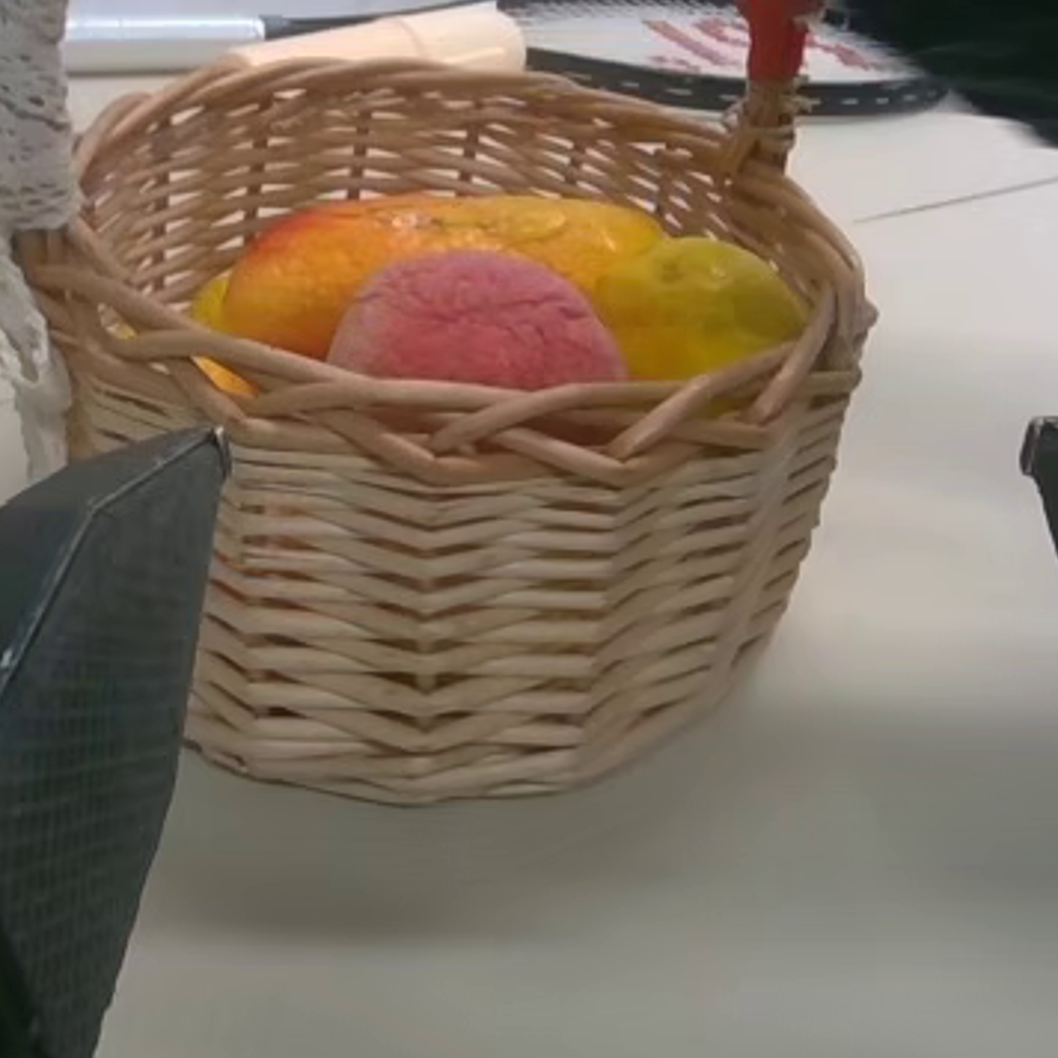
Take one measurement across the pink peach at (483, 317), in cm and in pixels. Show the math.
True size: about 5.0 cm
Opposite edges: (354, 305), (608, 330)
Size in pixels = sqrt((608 - 354)^2 + (330 - 305)^2) = 255 px
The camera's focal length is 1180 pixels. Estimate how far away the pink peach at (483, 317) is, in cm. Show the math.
Depth = focal length * true size / size in pixels = 1180 * 5.0 / 255 = 23.1 cm
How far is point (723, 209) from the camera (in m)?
0.325
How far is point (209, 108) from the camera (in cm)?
32.7
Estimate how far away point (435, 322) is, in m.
0.224
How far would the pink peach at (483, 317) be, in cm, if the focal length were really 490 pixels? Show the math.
Depth = focal length * true size / size in pixels = 490 * 5.0 / 255 = 9.6 cm
